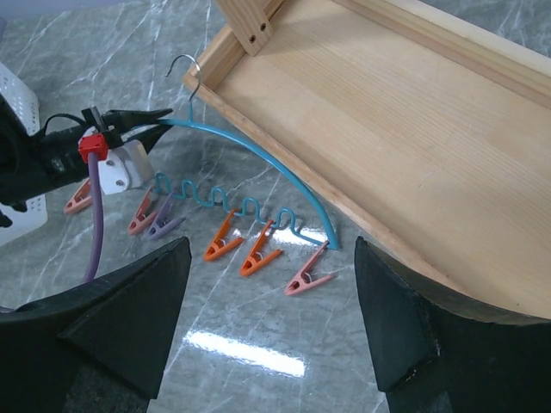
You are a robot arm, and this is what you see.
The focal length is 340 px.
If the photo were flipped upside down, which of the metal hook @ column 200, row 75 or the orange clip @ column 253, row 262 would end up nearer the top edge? the orange clip
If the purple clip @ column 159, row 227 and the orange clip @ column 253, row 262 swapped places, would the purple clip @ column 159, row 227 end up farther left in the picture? no
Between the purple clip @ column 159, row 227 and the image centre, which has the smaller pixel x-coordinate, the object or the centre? the object
